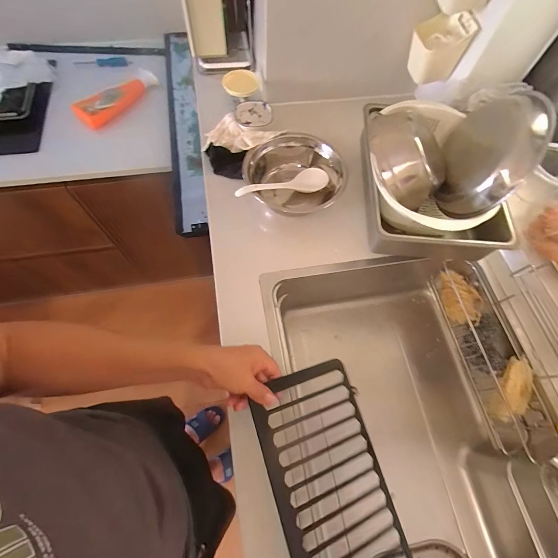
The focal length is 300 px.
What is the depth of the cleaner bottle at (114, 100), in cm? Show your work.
Opposite edges: (79, 119), (158, 80)
True size across the view ≈ 23.6 cm
Apparent size = sqrt((158 - 79)^2 + (119 - 80)^2) = 88 px
Depth = focal length * true size / apparent size = 300 * 23.6 / 88 = 80.5 cm
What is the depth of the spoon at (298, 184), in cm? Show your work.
Opposite edges: (234, 195), (328, 176)
True size across the view ≈ 19.9 cm
Apparent size = sqrt((328 - 234)^2 + (195 - 176)^2) = 96 px
Depth = focal length * true size / apparent size = 300 * 19.9 / 96 = 62.2 cm
